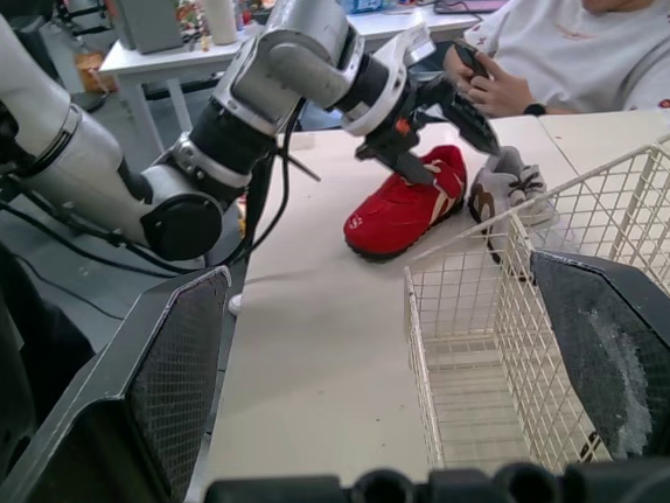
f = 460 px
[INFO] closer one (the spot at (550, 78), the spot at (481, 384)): the spot at (481, 384)
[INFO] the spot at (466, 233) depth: 0.272 metres
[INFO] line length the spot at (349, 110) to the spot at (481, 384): 0.232 metres
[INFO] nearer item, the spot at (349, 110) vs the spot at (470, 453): the spot at (470, 453)
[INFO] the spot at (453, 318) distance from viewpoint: 0.389 metres
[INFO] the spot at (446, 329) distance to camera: 0.381 metres
